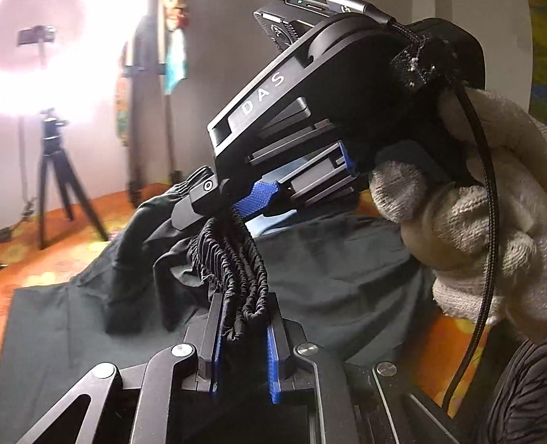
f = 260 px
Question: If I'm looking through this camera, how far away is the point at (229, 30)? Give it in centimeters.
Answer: 45.4 centimeters

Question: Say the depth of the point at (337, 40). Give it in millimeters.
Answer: 66 millimeters

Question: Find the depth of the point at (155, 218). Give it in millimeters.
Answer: 160 millimeters

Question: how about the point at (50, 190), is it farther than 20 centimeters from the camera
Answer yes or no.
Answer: yes

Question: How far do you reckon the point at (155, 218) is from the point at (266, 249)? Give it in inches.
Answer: 6.8 inches

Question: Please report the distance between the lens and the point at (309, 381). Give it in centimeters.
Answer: 6.7 centimeters

